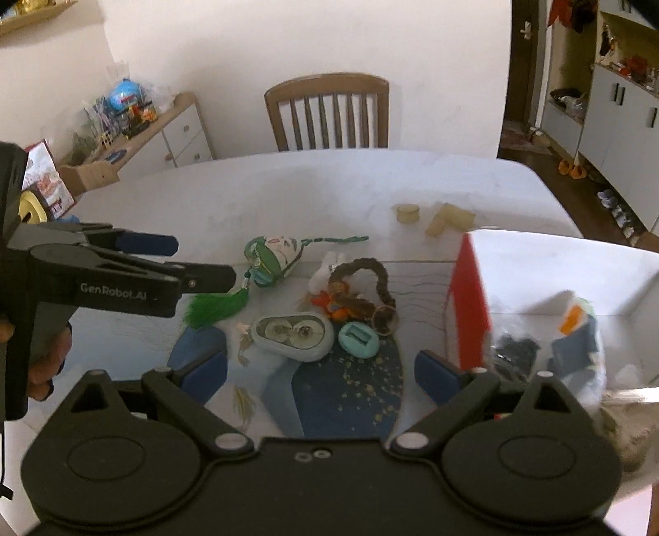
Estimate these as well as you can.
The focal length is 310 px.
Which object has the greater depth, the cluttered sideboard at pixel 164,132 or the plastic bag at pixel 548,346? Answer: cluttered sideboard
What's the camera depth reading for pixel 405,406 in inches? Leave out the unit. Answer: 9.6
If I'm looking through this camera, how far away is pixel 342,387 in inches? Leave out the unit. Answer: 10.3
When you look at this photo, can you tell me which of the two, pixel 376,90 or pixel 271,417, is positioned farther away from the camera that took it? Answer: pixel 376,90
How far is pixel 455,290 located from the plastic bag at pixel 548,346 in inches? Leave out the unit. Answer: 5.2
Tell me the distance from the camera to pixel 455,290. I need it in inches. Leave out the unit. Answer: 9.7
Pixel 364,323 vs pixel 322,431: is the first one nearer the camera? Return a boolean. Answer: False
